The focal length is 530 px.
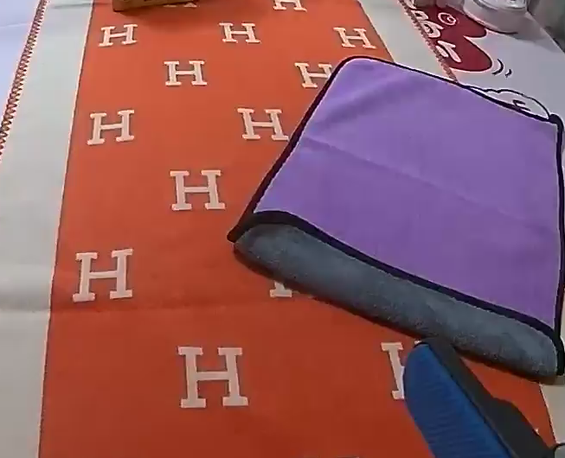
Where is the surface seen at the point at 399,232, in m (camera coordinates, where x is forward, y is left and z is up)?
(0.454, -0.101, -0.003)

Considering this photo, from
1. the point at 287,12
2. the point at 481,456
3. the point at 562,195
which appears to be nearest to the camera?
the point at 481,456

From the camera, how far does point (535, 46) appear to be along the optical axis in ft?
2.38

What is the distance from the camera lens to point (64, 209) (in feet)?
1.40

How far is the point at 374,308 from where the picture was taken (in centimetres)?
39.8

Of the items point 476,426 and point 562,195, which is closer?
point 476,426

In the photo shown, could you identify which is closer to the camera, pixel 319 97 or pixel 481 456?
pixel 481 456

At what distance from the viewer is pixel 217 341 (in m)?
0.38

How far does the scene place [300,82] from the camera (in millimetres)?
576

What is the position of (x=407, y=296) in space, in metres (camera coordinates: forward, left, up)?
(0.404, -0.098, -0.053)

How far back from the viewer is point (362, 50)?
0.64m

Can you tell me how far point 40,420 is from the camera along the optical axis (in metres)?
0.32

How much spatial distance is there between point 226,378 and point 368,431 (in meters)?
0.11

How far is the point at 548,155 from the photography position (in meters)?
0.55

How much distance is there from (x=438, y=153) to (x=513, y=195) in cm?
9.0

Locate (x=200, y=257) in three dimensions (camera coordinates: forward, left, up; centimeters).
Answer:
(41.8, 6.4, -2.2)

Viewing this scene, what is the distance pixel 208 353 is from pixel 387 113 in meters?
0.32

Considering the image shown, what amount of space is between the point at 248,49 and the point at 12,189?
1.055ft

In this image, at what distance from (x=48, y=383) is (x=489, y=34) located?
72.4cm

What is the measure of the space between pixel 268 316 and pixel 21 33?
49.0 centimetres

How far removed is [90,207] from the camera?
433mm

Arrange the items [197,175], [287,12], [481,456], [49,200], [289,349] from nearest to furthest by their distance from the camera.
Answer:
[481,456], [289,349], [49,200], [197,175], [287,12]

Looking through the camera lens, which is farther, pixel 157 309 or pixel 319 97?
pixel 319 97
